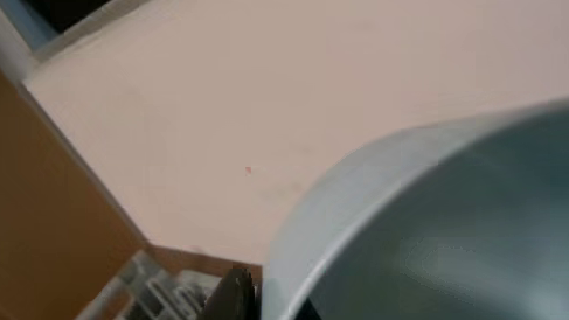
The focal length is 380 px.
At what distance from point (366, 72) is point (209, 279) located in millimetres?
342

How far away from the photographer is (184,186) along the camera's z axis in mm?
482

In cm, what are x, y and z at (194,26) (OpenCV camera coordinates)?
(-7.8, -11.6, 32.1)

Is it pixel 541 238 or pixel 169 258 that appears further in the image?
pixel 169 258

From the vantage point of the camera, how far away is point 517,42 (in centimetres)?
22.1

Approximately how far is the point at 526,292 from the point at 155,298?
440 millimetres

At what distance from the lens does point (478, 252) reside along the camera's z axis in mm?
125

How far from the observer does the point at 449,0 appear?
0.735 ft

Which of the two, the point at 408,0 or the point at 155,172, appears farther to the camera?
the point at 155,172

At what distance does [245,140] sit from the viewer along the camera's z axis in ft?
1.23

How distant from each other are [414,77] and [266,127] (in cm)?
13.9

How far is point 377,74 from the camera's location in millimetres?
270

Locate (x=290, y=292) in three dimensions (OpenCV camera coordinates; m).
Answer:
(0.001, 0.026, 0.074)

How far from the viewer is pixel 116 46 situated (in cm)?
38.3

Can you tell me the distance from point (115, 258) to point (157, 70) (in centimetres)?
38.7

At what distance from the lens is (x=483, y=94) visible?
0.25 meters

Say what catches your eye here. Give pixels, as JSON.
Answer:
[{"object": "blue bowl", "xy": [462, 247]}]

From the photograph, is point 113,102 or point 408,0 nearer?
point 408,0
